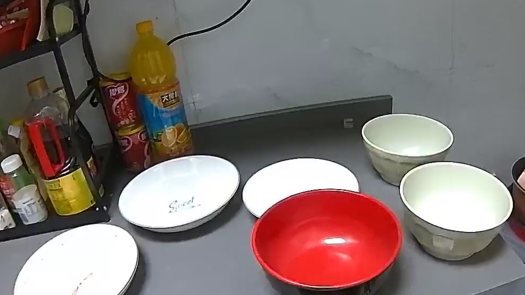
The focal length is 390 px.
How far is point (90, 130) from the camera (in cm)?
73.7
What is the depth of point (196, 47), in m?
0.694
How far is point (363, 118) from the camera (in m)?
0.813
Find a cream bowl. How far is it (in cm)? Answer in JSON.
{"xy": [459, 206], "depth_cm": 51.3}
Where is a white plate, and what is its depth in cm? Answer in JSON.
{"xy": [179, 194], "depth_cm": 65.7}
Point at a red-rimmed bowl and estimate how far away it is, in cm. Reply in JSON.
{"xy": [326, 249], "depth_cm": 48.8}
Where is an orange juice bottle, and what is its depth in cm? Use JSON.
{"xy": [152, 60], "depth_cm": 61.4}
